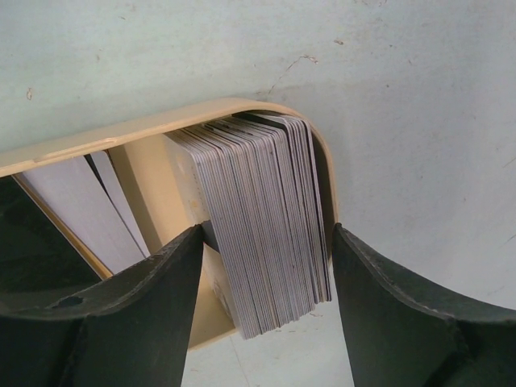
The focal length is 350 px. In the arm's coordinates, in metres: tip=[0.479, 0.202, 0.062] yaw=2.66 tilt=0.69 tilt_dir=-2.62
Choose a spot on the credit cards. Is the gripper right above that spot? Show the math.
Credit cards: pixel (264, 218)
Where the gripper would land: (267, 233)
Error right in the image ~ -0.007 m
Error up in the image ~ 0.013 m
Image right, in the arm's axes = (cos(yaw), sin(yaw)) = (cos(2.66), sin(2.66)) = (-0.886, 0.463)
Image up, in the arm's axes = (-sin(yaw), cos(yaw)) = (-0.463, -0.886)
Move = error right * image right + error up * image up = -0.007 * (-0.886, 0.463) + 0.013 * (-0.463, -0.886) = (0.000, -0.015) m
Goal = tip + move = (0.479, 0.202) + (0.000, -0.015) = (0.479, 0.187) m
Distance to move = sqrt(0.000**2 + (-0.015)**2) = 0.015 m
Lined up (within 0.02 m)? 0.015 < 0.02, so yes
